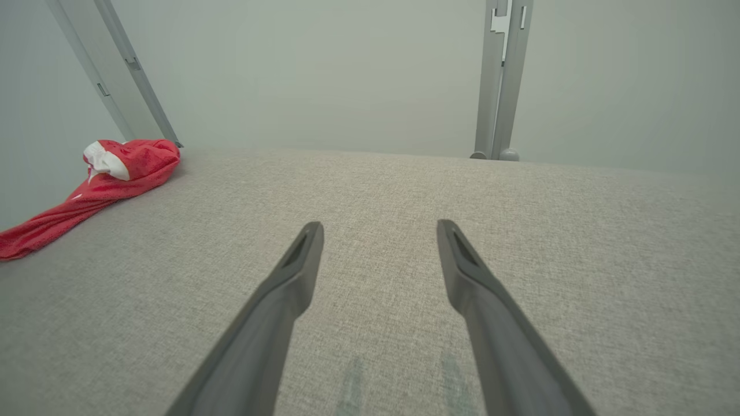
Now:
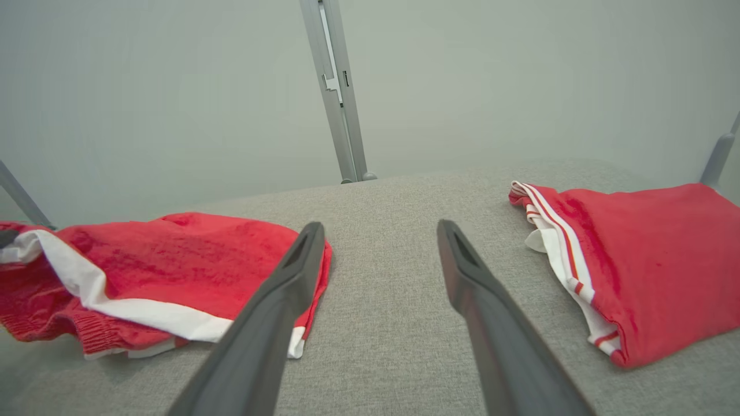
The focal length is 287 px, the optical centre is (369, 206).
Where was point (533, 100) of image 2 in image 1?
out of view
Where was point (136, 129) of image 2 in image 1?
[263, 56]
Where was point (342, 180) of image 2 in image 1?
[473, 153]
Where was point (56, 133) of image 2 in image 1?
[190, 50]
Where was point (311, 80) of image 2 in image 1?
[474, 16]
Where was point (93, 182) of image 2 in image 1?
[216, 106]
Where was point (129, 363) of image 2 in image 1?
hidden
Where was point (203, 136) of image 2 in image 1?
[328, 74]
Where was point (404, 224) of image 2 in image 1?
[666, 264]
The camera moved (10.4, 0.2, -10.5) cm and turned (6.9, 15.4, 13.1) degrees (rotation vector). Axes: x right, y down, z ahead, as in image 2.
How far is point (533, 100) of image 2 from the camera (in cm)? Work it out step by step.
In image 1: out of view, so can't triangulate
Estimated depth ≈ 67.5 cm
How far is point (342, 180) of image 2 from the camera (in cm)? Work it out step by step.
In image 1: (473, 153)
Lens distortion: small
Without the rotation = (473, 153) rotated by (-6.9, -15.4, -13.1) degrees = (382, 178)
Parallax in x = 382 − 342 = 40 px
Pixels from centre = 382 − 369 = 13 px
Depth = (focal length × move right − pixels from centre × move ahead) ÷ parallax = (287 × 10.4 − 13 × (-10.5)) ÷ 40 = (2984.8 − (-136.5)) ÷ 40 = 3121.3 ÷ 40 = 78.0 cm
